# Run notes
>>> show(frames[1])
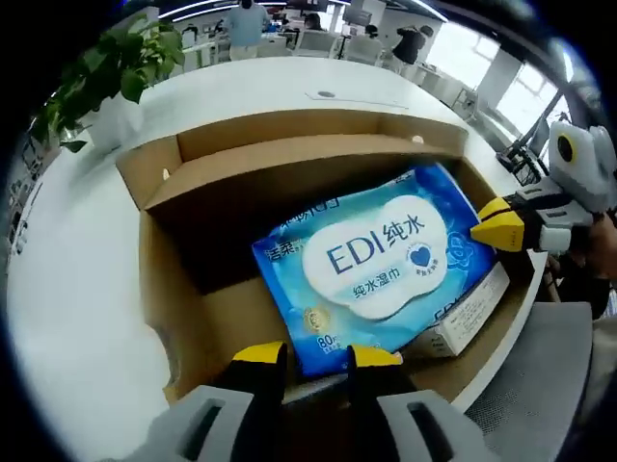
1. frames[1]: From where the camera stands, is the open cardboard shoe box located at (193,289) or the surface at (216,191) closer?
I'd say the surface at (216,191).
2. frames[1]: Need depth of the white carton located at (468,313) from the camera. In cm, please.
The depth is 11.2 cm.
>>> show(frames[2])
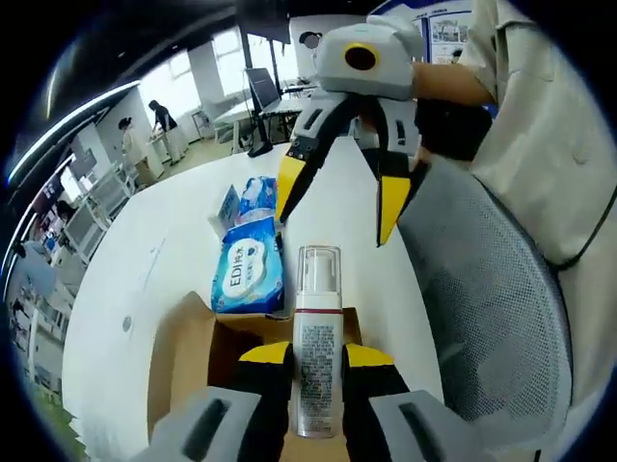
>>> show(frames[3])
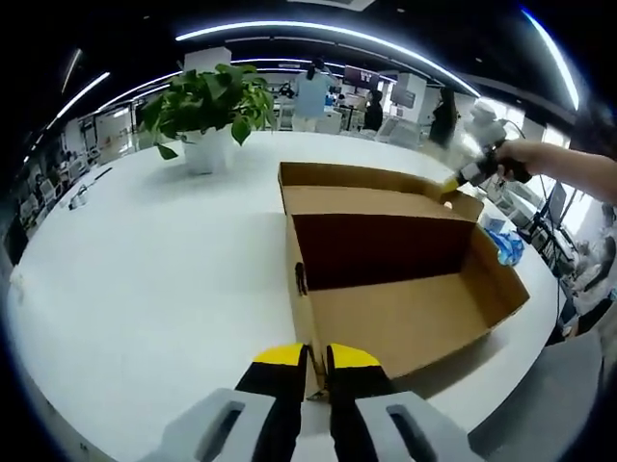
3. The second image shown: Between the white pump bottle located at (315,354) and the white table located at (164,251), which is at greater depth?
The white table is further.
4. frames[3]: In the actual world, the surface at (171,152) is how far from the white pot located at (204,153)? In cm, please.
Approximately 13.0 cm.
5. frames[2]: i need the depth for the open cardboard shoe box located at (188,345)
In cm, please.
It's 21.5 cm away.
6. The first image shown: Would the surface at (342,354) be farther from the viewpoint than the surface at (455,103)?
no
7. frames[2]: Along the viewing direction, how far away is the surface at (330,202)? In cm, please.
Looks like 43.4 cm.
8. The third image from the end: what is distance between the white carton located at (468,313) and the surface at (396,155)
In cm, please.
I get 13.0 cm.
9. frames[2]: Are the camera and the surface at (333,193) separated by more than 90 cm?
no
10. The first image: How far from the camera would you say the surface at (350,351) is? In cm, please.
10.9 cm from the camera.
